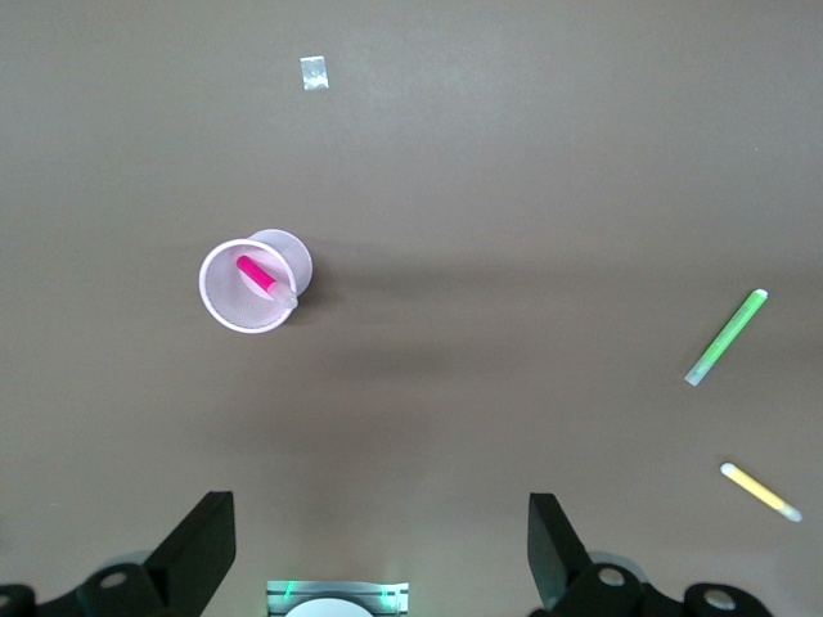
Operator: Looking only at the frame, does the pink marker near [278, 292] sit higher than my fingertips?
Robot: Yes
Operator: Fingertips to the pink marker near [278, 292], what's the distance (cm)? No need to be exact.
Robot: Around 33cm
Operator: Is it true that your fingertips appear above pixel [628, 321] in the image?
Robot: No
